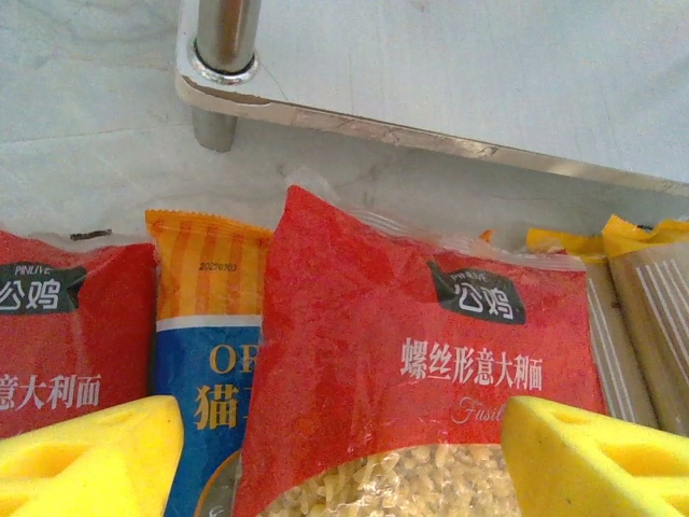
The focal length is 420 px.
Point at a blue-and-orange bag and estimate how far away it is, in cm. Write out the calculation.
Pixel: (204, 366)
Opposite edges: (208, 215), (208, 487)
Size in pixels = 487 - 215 = 272 px
Real size ≈ 11.6 cm
Depth = focal length · real size / size in pixels = 420 · 11.6 / 272 = 17.9 cm
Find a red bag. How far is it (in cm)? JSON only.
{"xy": [431, 366], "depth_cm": 14.9}
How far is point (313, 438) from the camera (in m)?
0.138
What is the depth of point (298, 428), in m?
0.139
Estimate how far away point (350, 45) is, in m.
0.219
